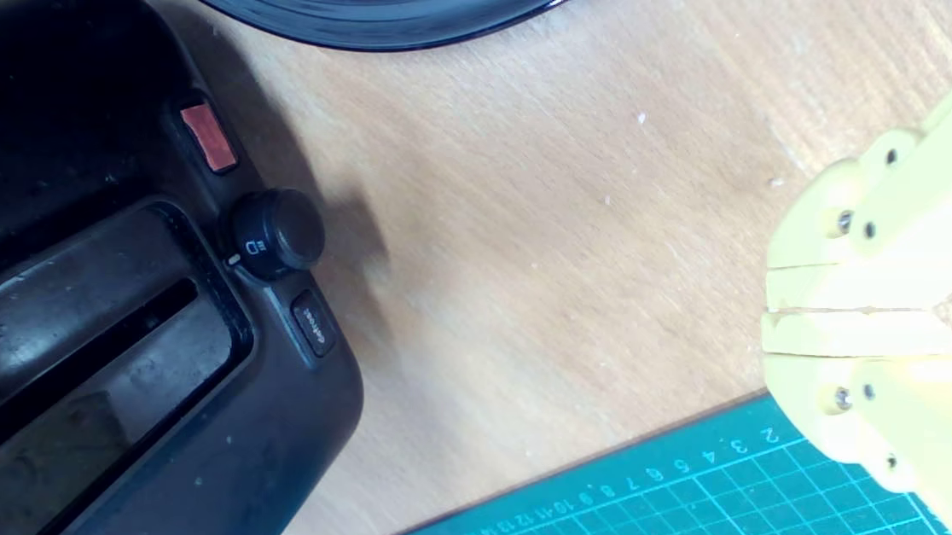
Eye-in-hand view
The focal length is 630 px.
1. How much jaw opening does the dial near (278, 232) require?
0.04 m
